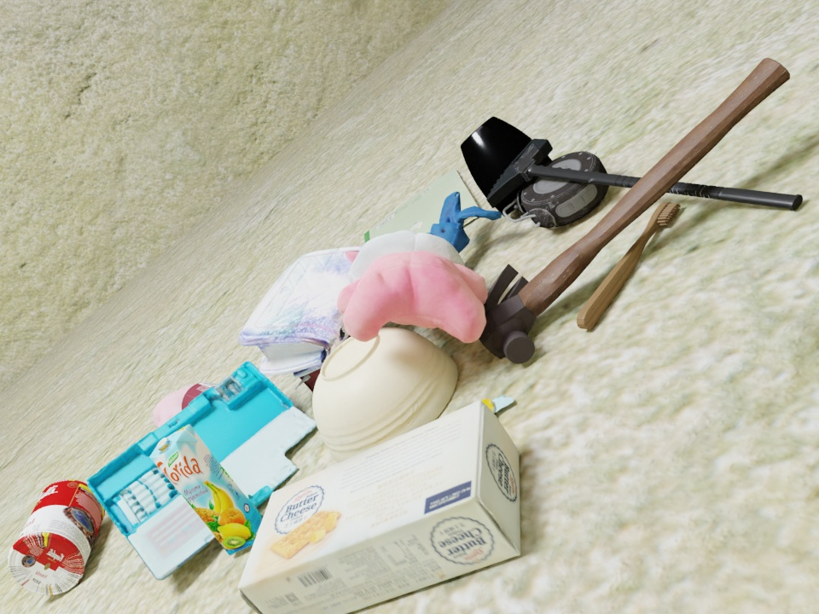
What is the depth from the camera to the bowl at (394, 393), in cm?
75.0
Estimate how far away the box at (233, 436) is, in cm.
83.9
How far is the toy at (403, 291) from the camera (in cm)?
75.3
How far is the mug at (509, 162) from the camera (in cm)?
94.6
